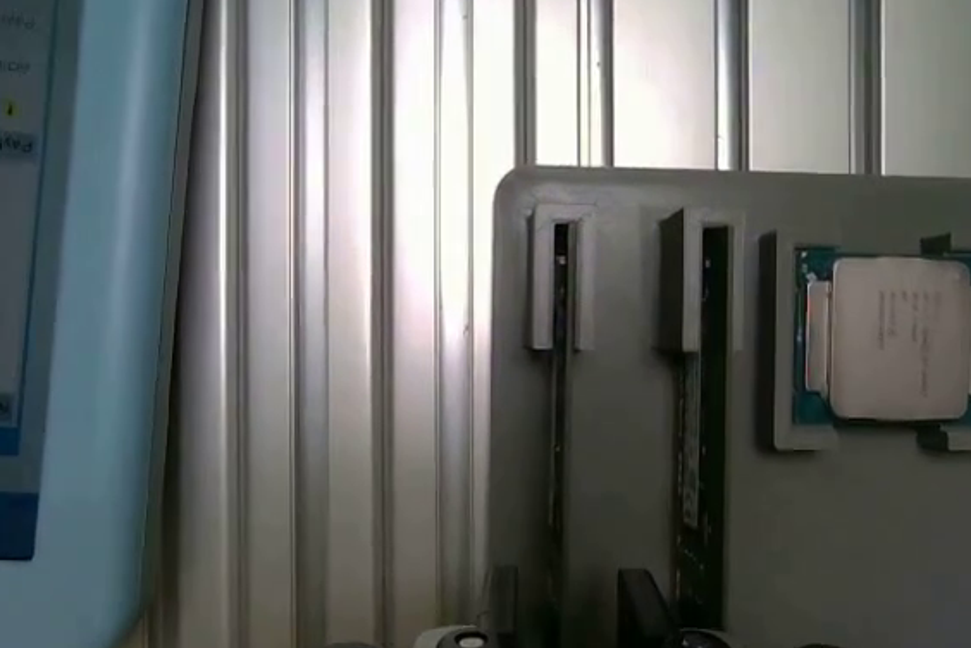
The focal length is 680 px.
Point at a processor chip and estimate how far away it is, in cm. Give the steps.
Location: (902, 309)
Edge pixels: (899, 421), (902, 257)
Apparent span = sqrt((902 - 899)^2 + (421 - 257)^2) = 164 px
Actual span: about 4.3 cm
Distance = focal length * actual span / apparent span = 680 * 4.3 / 164 = 17.8 cm
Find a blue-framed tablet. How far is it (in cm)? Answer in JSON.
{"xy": [80, 31], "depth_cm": 15.5}
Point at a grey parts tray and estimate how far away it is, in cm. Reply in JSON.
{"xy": [906, 545], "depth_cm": 18.8}
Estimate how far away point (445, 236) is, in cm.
19.1
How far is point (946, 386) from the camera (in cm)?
17.5
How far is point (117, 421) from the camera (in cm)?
15.2
